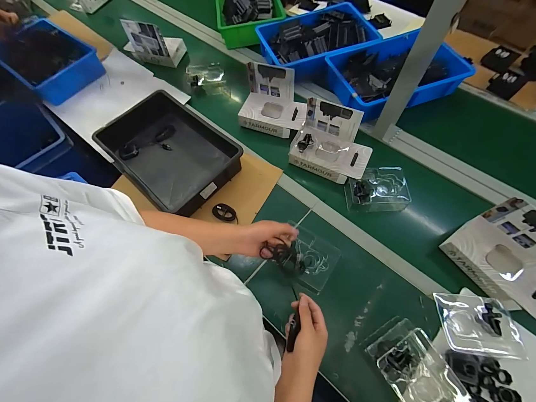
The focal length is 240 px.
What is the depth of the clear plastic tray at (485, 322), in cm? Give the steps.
Edges: (434, 293), (526, 358)
Actual size ≈ 24.4 cm
Size in the image = √((526 - 434)² + (358 - 293)²) = 113 px
Distance from the camera = focal length × actual size / size in the image = 240 × 24.4 / 113 = 51.8 cm
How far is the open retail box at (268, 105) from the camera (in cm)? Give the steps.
Edges: (280, 66), (268, 134)
Actual size ≈ 22.6 cm
Size in the image = √((280 - 268)² + (134 - 66)²) = 69 px
Distance from the camera = focal length × actual size / size in the image = 240 × 22.6 / 69 = 78.6 cm
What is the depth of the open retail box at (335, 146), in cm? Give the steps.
Edges: (298, 131), (370, 158)
Actual size ≈ 22.5 cm
Size in the image = √((370 - 298)² + (158 - 131)²) = 77 px
Distance from the camera = focal length × actual size / size in the image = 240 × 22.5 / 77 = 70.1 cm
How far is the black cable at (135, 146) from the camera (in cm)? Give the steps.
Edges: (118, 155), (175, 130)
Actual size ≈ 20.9 cm
Size in the image = √((175 - 118)² + (155 - 130)²) = 62 px
Distance from the camera = focal length × actual size / size in the image = 240 × 20.9 / 62 = 80.9 cm
